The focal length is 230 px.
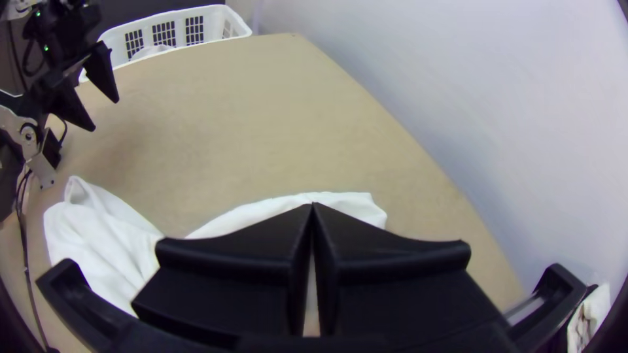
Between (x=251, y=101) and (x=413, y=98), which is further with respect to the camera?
(x=413, y=98)

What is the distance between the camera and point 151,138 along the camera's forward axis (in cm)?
28.3

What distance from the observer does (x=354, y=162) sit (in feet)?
1.113

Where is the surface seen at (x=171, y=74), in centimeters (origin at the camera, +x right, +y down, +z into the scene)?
(-30.5, -16.2, 39.0)

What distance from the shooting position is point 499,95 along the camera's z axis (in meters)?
0.282

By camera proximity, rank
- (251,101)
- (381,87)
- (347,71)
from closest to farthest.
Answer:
(251,101), (381,87), (347,71)

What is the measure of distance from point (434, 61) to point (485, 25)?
0.440 feet

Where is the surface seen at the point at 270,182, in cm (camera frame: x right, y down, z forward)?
(-5.7, 4.3, 28.7)

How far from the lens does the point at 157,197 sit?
23.1 cm

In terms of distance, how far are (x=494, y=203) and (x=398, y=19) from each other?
431 millimetres

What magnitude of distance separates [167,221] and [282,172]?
0.167 meters

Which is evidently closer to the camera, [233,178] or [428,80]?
[233,178]

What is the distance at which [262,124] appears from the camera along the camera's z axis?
13.79 inches

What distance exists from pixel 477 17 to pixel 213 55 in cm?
55.9

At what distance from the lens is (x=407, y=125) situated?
47.7 centimetres

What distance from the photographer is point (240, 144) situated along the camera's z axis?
0.316 m

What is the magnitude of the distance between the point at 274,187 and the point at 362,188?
12.2 centimetres

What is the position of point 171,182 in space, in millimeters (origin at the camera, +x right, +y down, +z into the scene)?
(-189, 42, 250)

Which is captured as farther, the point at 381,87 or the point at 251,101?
the point at 381,87

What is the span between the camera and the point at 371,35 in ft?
1.568

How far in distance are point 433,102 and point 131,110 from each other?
0.588 m

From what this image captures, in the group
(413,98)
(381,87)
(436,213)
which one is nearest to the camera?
(436,213)

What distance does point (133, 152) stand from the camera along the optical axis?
10.18 inches
